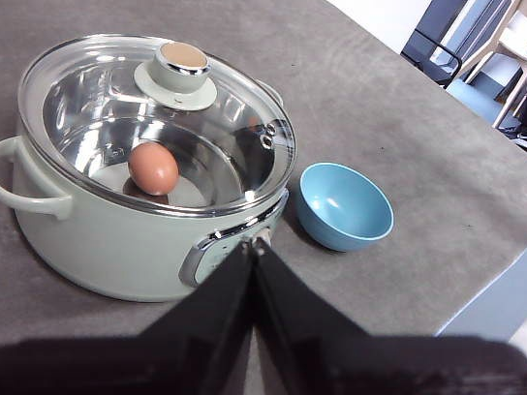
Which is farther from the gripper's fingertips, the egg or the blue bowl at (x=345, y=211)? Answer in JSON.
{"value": "blue bowl"}
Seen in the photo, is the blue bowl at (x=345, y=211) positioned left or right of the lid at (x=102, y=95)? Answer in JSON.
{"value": "right"}
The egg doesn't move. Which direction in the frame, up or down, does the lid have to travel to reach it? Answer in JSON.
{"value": "down"}
